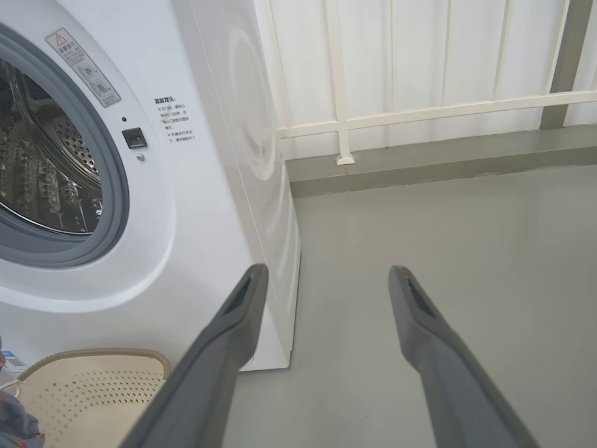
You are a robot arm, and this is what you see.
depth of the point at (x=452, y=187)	97 cm
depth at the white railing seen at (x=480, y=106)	98 cm
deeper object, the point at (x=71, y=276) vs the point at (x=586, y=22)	the point at (x=586, y=22)
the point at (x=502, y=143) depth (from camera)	102 cm
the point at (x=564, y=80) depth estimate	93 cm
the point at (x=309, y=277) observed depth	75 cm
